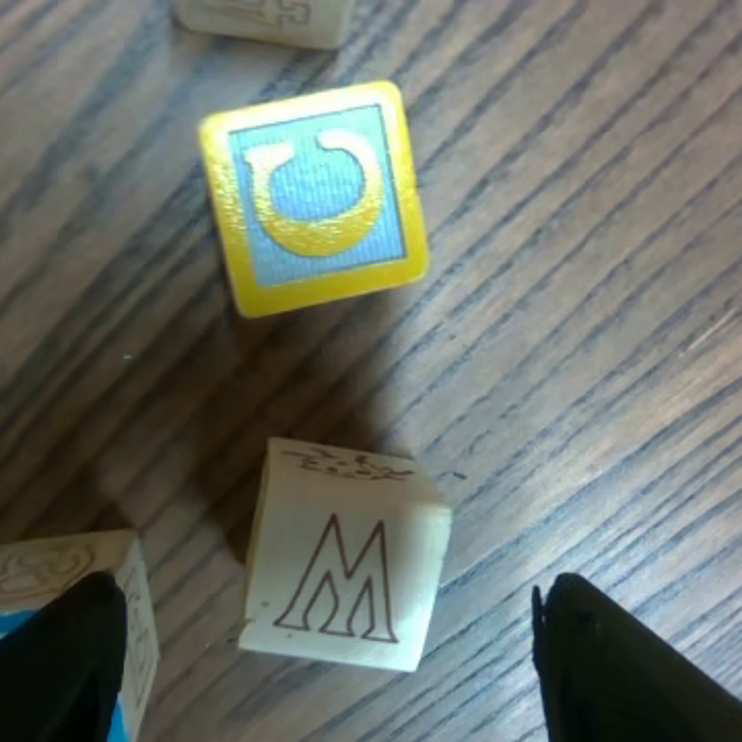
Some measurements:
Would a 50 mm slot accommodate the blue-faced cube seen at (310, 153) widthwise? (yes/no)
yes
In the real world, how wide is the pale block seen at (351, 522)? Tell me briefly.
Close to 31 mm.
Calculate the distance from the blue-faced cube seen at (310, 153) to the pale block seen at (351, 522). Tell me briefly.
Around 56 mm, point to point.
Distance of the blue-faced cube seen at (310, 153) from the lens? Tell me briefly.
96 mm.
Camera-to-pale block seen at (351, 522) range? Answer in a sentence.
The camera is 106 mm from the pale block seen at (351, 522).
